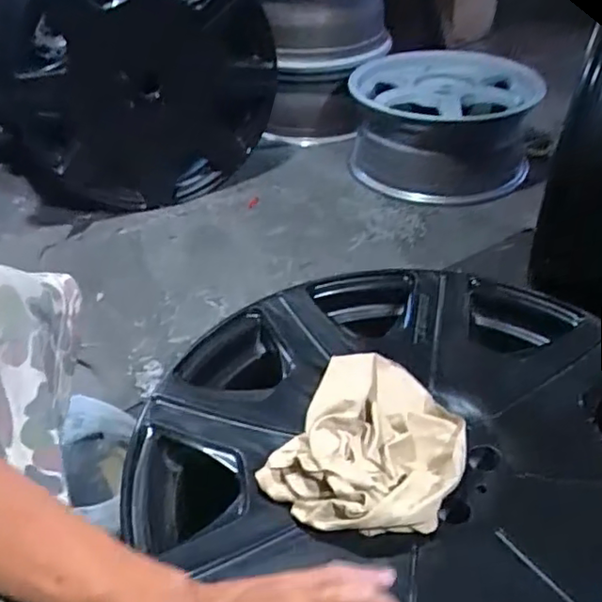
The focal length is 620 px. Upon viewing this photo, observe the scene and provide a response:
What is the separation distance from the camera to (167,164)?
1.550 meters

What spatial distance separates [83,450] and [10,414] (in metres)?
0.428

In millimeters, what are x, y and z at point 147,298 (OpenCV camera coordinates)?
(-301, -5, 1211)

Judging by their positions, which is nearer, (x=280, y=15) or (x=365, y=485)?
(x=365, y=485)

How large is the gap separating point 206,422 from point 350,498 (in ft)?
0.582

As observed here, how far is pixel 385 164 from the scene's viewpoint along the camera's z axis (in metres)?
1.483

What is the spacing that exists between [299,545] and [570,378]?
1.098ft

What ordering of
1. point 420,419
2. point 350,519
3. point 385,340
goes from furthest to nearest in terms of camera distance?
point 385,340 → point 420,419 → point 350,519

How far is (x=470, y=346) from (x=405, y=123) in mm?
790

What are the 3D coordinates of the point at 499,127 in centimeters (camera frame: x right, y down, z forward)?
(44.6, -38.9, 138.5)

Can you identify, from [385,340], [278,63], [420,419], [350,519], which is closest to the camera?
[350,519]

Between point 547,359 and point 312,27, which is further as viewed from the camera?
point 312,27

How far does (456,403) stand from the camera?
2.094ft

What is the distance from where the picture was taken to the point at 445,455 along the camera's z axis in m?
0.598

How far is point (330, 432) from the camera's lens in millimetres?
574

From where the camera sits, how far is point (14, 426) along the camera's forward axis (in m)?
0.425

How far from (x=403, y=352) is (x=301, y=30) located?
3.811 ft

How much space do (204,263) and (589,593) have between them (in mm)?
975

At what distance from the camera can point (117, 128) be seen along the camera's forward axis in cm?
147.9

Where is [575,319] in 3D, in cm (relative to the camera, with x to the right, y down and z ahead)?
(31.9, 2.1, 71.8)

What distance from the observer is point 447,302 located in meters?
0.750

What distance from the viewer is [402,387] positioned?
25.77 inches

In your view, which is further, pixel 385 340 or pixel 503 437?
pixel 385 340
